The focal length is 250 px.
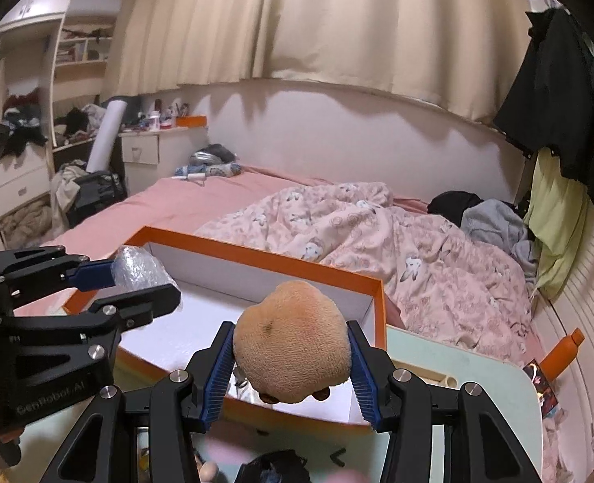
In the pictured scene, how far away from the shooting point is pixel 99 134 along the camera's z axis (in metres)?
1.17

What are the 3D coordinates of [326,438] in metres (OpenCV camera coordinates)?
(0.024, 0.149, 0.148)

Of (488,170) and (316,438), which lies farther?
(488,170)

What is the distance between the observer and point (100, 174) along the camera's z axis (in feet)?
3.97

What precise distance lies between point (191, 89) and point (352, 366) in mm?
1704

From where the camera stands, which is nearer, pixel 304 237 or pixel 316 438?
pixel 316 438

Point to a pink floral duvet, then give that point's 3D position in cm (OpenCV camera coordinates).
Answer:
[371, 238], at (17.0, -0.8, 56.2)

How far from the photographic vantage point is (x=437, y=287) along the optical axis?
525 millimetres

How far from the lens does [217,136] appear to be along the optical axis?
4.488 ft

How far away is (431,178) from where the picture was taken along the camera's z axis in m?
1.10

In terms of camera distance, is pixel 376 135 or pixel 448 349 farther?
pixel 376 135

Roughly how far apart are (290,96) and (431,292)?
3.685ft

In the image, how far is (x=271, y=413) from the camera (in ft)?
0.40

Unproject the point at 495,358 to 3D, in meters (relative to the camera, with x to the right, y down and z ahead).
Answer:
(0.248, 0.137, 0.213)

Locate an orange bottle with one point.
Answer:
[564,352]

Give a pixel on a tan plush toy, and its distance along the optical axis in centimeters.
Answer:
(293, 343), 9.8 centimeters

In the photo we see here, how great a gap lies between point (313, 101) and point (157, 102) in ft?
3.59

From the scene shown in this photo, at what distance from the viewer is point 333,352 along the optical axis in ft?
0.31

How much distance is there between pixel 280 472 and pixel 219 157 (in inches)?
58.14

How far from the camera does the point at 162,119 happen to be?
1.28 metres
